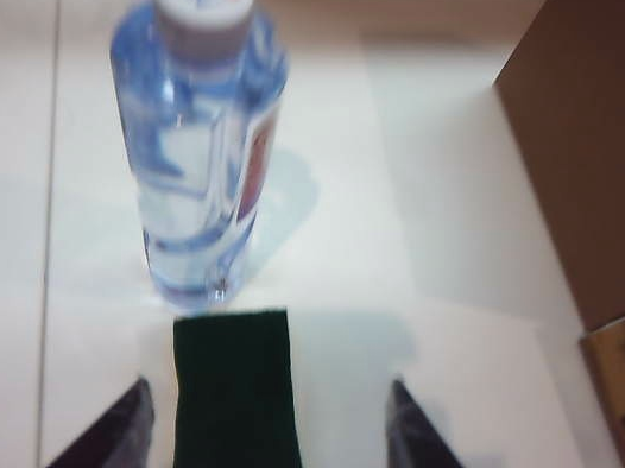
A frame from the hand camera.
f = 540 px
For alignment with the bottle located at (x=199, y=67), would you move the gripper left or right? left
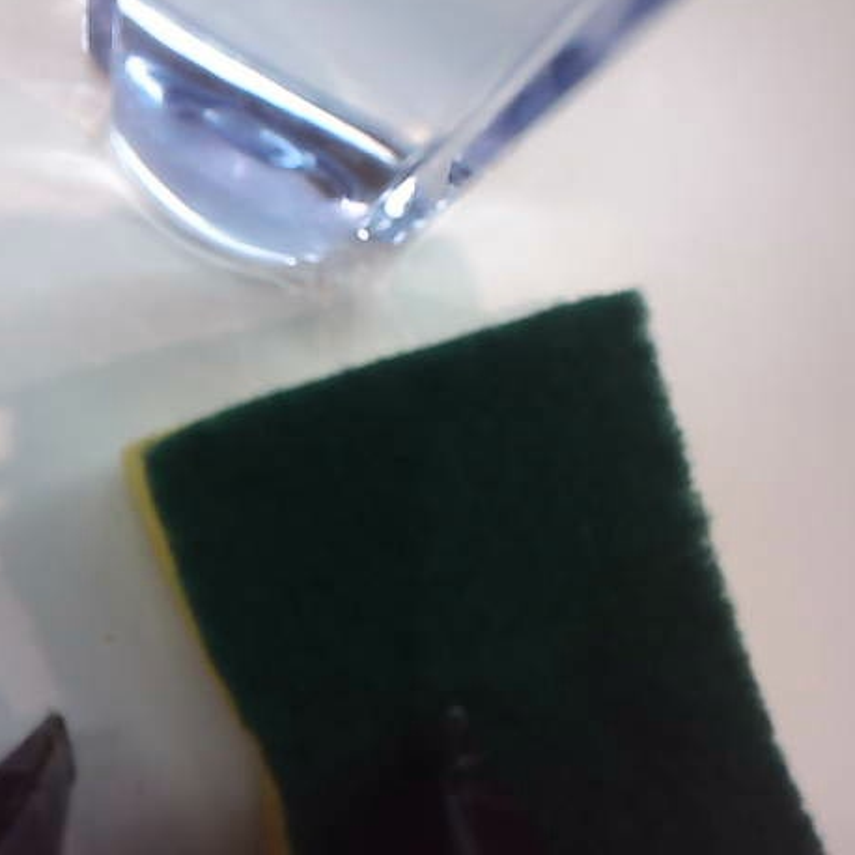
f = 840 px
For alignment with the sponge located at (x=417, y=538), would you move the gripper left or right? right
